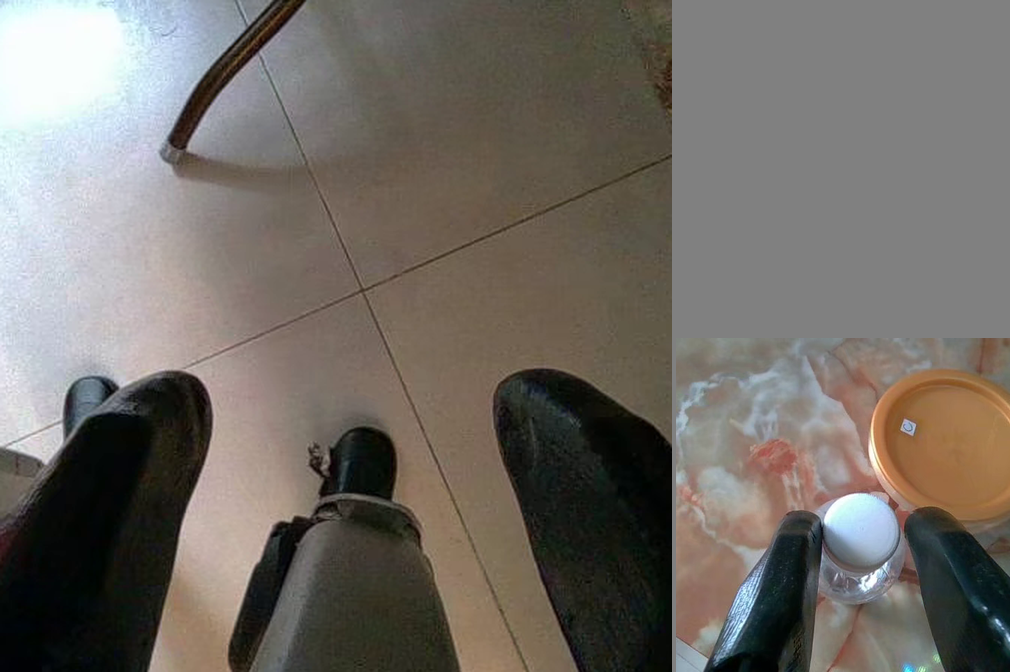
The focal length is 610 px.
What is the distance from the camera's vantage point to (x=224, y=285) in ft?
2.100

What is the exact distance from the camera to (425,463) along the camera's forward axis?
629mm

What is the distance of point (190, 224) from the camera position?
0.643 m

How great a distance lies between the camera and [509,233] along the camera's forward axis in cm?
62.5

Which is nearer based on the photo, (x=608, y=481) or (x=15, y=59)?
(x=608, y=481)

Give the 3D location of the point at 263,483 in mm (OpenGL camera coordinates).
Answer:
(-77, -156, -635)

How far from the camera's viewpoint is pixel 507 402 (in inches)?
4.06

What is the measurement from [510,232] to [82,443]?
0.604 meters

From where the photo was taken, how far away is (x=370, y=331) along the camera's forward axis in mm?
632

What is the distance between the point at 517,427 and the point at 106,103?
2.213ft

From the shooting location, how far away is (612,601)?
7.0 centimetres

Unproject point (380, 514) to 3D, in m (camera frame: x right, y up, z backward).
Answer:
(0.027, -0.112, -0.380)

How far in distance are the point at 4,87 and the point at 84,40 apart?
10.5cm

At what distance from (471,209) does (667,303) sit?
21.4 cm

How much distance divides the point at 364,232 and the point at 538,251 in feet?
0.580

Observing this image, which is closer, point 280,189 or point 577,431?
point 577,431

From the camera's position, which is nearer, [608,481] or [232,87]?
[608,481]

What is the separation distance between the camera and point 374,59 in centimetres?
63.1

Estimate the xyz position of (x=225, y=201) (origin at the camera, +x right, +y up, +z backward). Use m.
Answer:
(-0.118, 0.142, -0.640)

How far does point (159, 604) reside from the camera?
80mm

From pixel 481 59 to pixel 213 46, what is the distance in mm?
280
